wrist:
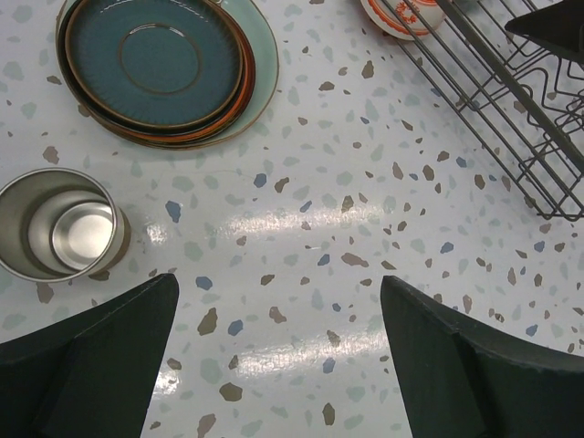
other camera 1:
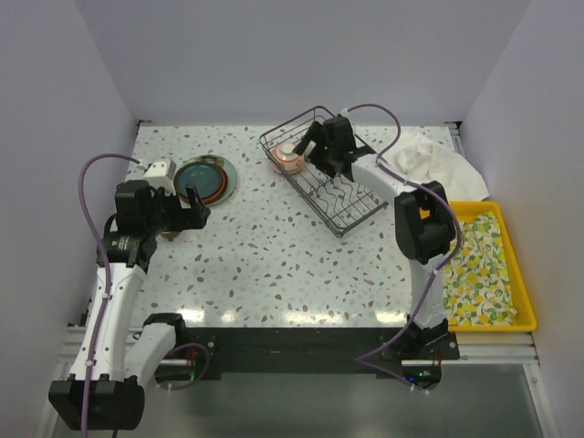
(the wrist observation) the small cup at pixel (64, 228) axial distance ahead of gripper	4.8 inches
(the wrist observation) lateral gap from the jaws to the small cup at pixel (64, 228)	left 7.7 inches
